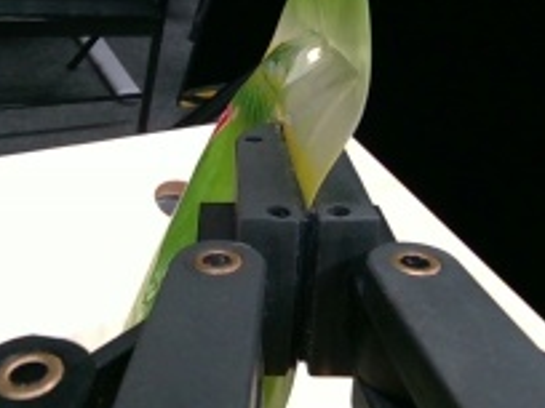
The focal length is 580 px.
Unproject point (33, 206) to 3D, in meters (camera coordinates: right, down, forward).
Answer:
(-0.173, 0.002, 0.410)

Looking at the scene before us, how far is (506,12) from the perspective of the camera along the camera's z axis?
884 mm

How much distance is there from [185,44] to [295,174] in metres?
1.916

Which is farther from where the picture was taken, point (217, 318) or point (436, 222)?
point (436, 222)

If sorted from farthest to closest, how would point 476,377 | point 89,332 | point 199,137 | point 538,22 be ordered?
1. point 538,22
2. point 199,137
3. point 89,332
4. point 476,377

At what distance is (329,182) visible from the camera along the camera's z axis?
9.6 centimetres

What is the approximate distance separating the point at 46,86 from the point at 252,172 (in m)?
1.587

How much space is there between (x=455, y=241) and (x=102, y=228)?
13.12 inches

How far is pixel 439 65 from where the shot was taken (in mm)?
989

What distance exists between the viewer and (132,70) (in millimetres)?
1704

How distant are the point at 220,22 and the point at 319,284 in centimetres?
124.9

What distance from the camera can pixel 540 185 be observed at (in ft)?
2.893

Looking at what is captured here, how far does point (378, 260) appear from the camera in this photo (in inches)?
3.08

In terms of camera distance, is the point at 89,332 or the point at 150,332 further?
the point at 89,332

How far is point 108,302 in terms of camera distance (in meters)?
0.378

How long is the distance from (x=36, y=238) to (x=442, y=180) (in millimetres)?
775

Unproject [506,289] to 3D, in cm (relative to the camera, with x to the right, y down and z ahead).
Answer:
(21.1, 7.7, 54.1)

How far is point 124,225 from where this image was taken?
43.1cm

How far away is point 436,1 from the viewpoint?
0.976m

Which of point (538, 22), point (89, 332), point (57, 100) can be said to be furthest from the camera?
point (57, 100)

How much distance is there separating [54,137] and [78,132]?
0.066 metres

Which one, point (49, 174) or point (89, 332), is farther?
point (49, 174)

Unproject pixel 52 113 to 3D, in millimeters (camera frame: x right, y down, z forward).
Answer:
(-571, -235, 1463)
